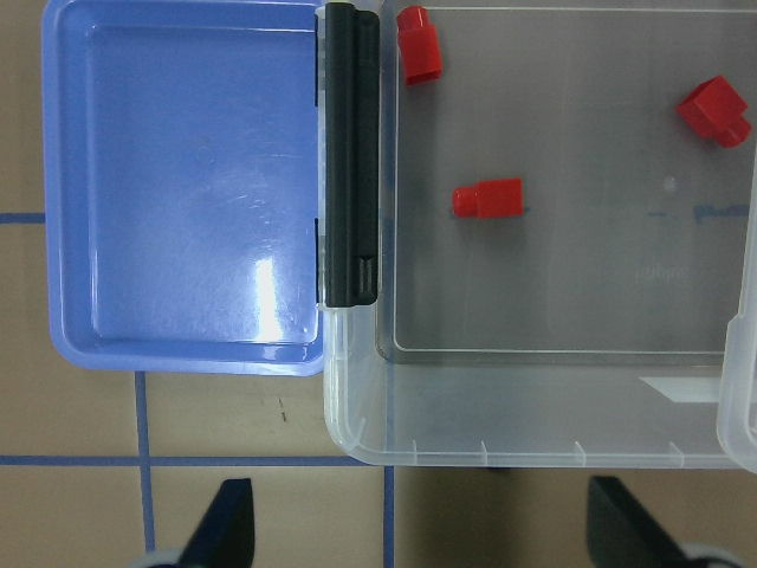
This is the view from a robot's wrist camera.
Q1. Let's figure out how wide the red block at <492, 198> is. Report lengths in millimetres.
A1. About 31 millimetres

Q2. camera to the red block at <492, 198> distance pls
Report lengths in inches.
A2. About 18.3 inches

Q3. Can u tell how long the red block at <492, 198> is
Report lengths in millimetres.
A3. About 57 millimetres

